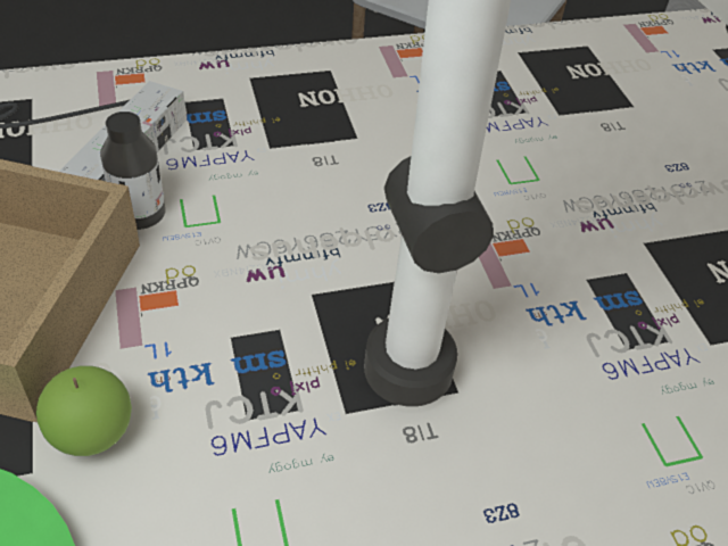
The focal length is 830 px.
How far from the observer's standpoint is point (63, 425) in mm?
592

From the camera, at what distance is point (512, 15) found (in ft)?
6.304

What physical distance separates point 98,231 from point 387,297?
25.8 cm

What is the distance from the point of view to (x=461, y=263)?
1.855ft

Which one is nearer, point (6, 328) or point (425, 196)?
point (425, 196)

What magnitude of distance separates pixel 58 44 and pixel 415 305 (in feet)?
7.372

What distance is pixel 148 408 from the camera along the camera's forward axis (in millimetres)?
665

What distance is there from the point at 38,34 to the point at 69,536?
2308 millimetres

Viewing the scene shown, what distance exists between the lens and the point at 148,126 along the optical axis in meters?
0.838

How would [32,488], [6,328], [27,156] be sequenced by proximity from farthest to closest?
[27,156] → [6,328] → [32,488]

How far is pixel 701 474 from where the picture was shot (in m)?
0.659

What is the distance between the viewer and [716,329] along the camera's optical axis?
0.761 m

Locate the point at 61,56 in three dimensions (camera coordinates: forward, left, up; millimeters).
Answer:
(2474, 898, 644)

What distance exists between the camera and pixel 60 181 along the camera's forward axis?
72.5 centimetres

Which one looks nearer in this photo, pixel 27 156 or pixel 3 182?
pixel 3 182

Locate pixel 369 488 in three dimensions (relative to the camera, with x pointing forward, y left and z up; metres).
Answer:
(0.632, -0.004, -0.164)

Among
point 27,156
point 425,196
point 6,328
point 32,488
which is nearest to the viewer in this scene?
point 425,196

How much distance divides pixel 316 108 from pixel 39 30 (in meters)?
1.953

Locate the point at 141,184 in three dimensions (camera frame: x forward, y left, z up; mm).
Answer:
(758, 203, 80)

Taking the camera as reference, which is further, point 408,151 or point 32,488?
point 408,151

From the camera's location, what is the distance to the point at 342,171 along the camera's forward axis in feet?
2.863

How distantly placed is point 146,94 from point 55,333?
326 millimetres

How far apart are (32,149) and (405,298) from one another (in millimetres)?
475
